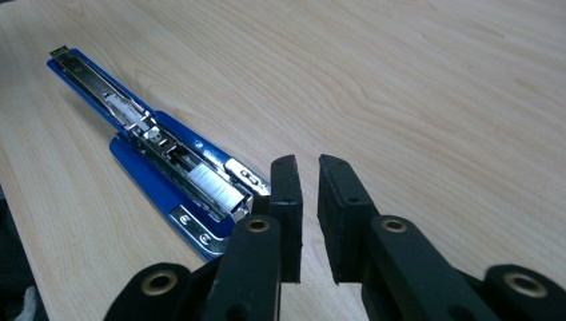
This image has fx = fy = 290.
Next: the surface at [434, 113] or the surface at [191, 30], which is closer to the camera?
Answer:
The surface at [434, 113], I think.
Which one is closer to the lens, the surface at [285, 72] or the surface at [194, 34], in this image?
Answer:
The surface at [285, 72] is the nearer one.
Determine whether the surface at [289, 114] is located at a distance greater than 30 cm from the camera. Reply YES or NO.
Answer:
NO
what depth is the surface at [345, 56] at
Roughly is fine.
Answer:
27 cm, roughly.
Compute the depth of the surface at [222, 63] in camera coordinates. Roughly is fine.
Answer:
27 cm from the camera.
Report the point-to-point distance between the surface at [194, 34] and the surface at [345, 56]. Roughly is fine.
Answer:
About 16 cm.
